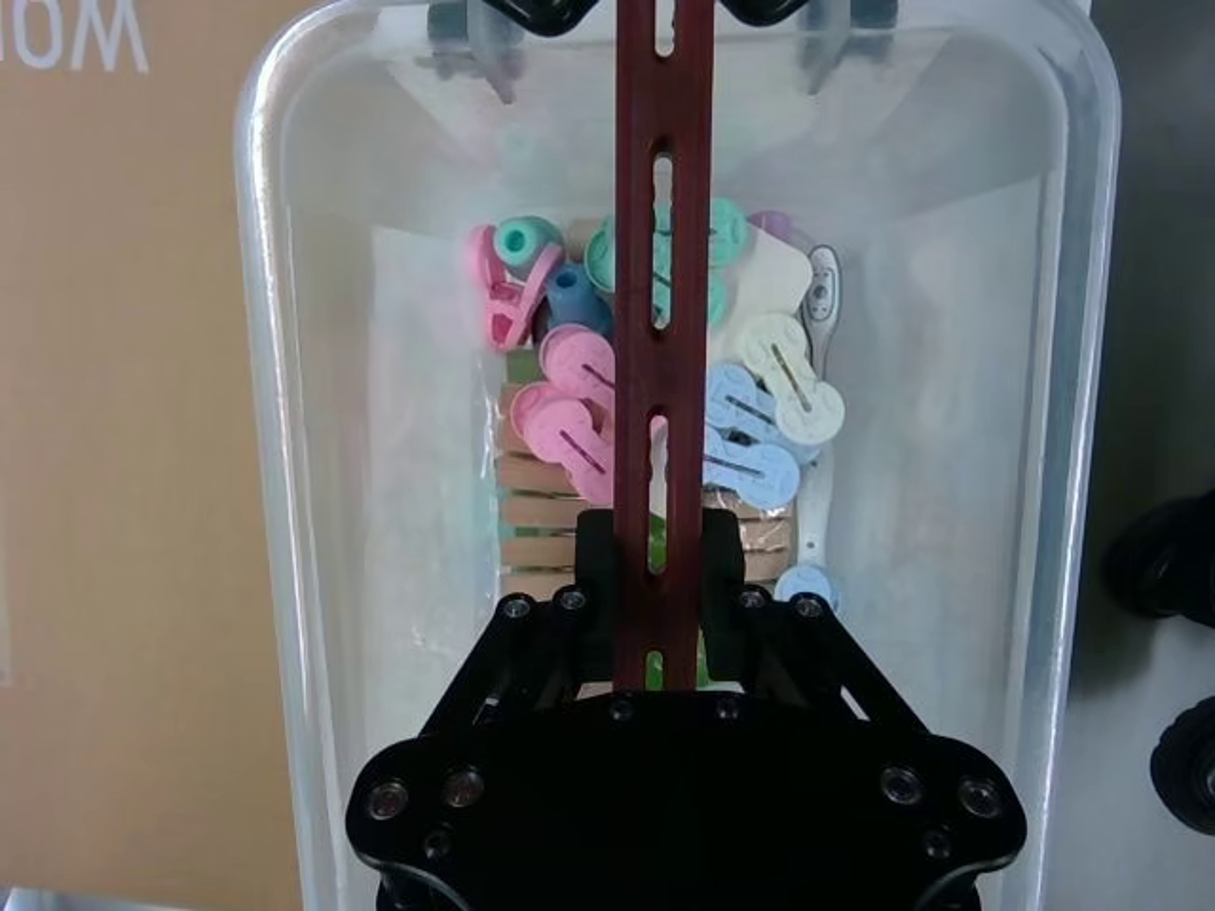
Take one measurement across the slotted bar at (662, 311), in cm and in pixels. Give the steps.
Real size ≈ 12.5 cm
Endpoints: (658, 650), (665, 58)
Size in the image = √((665 − 658)² + (650 − 58)²) = 592 px
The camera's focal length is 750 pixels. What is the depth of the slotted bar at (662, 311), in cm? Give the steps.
Depth = focal length × real size ÷ size in the image = 750 × 12.5 ÷ 592 = 15.8 cm
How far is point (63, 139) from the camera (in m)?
0.375
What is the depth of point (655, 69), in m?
0.151
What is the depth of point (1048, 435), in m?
0.179
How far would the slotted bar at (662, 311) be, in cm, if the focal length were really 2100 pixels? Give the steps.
Depth = focal length × real size ÷ size in the image = 2100 × 12.5 ÷ 592 = 44.3 cm
